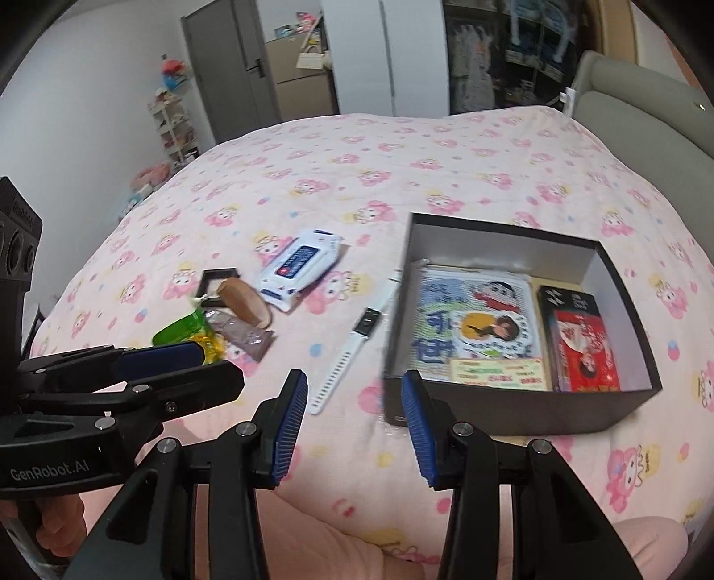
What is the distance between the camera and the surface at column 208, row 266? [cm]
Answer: 47.6 cm from the camera.
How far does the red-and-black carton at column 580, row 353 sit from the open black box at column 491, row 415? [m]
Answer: Best guess: 0.154 m.
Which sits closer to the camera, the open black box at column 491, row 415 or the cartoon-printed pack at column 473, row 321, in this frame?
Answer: I'd say the open black box.
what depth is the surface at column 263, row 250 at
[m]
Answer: The camera is 0.488 m from the surface at column 263, row 250.
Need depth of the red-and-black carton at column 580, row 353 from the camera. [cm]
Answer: Depth: 23.9 cm.
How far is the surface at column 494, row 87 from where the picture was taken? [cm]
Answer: About 124.0 cm.
